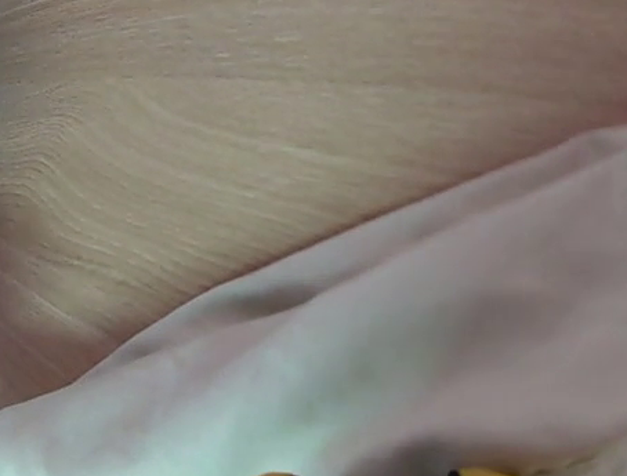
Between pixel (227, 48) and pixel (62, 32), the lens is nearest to pixel (227, 48).
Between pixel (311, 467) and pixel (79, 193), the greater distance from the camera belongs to pixel (79, 193).
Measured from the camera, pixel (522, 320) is 117 mm away.
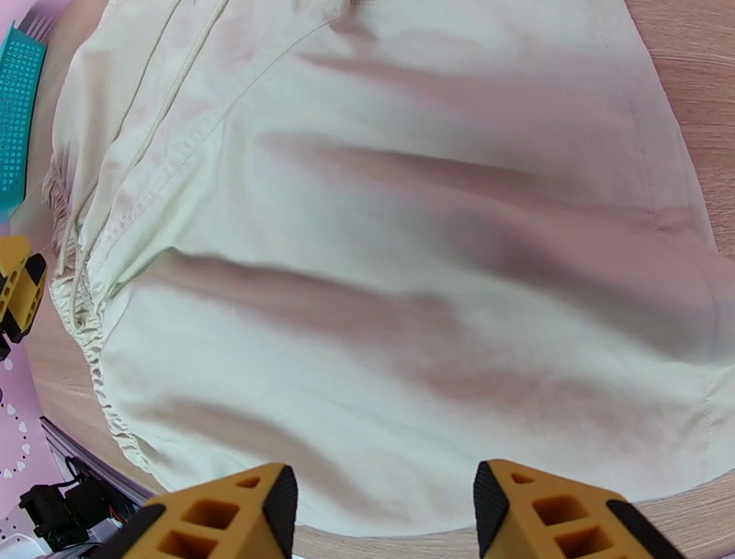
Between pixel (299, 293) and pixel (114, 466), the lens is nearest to pixel (299, 293).
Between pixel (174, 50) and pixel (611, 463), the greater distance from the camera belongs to pixel (174, 50).
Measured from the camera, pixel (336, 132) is 167 mm away.
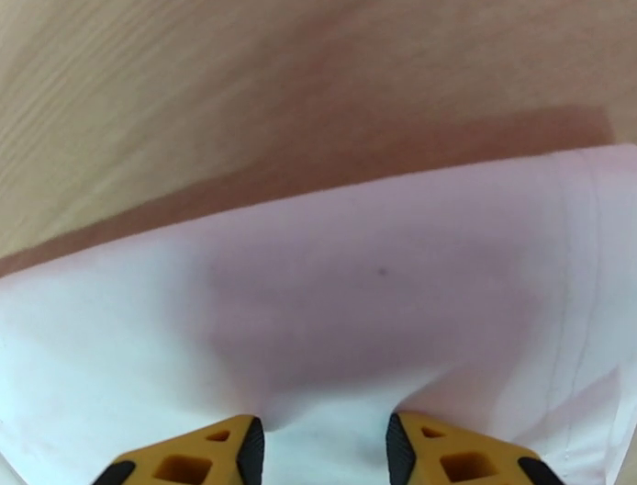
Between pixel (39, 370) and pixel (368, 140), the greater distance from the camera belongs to pixel (39, 370).
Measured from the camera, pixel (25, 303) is 107 mm away.
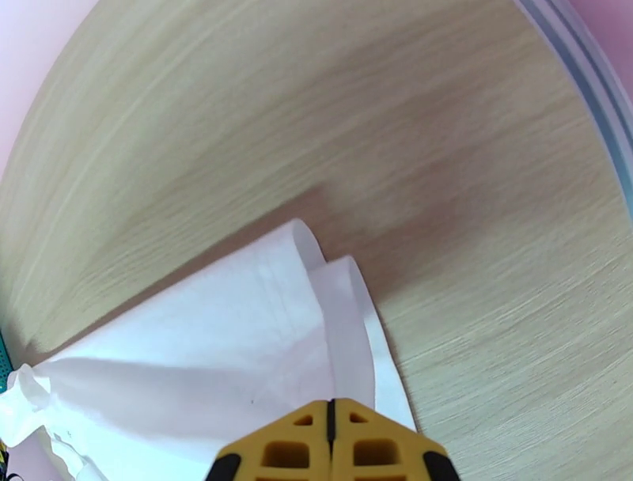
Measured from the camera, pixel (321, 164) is 146 mm away.
